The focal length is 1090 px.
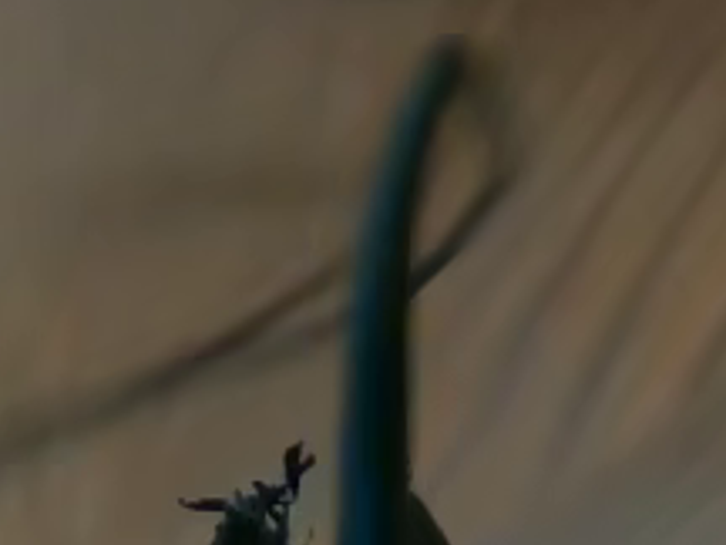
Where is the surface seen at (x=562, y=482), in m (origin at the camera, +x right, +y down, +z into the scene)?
(0.053, 0.056, 0.300)

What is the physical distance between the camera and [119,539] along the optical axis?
33.1 cm

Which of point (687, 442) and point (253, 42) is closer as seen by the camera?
point (687, 442)

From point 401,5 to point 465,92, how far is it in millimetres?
35

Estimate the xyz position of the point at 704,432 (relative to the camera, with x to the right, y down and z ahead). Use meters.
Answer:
(0.088, 0.041, 0.292)

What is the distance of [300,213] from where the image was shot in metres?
0.329

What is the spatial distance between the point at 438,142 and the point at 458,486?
3.84 inches

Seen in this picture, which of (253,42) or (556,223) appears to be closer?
(556,223)

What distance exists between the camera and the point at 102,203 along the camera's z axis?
1.140 feet

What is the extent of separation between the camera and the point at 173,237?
0.339 m

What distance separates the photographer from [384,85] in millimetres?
327

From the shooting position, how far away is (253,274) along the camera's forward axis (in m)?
0.330

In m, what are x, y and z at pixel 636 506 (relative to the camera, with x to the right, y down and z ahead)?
(0.071, 0.061, 0.294)

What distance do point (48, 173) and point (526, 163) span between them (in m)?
0.156

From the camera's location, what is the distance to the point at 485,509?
0.304m

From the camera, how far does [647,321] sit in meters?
0.299

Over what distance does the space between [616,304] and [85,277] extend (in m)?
0.163

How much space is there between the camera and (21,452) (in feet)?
1.129

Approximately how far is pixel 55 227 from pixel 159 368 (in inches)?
2.37

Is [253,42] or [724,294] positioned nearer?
[724,294]

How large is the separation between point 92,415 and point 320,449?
0.075 m
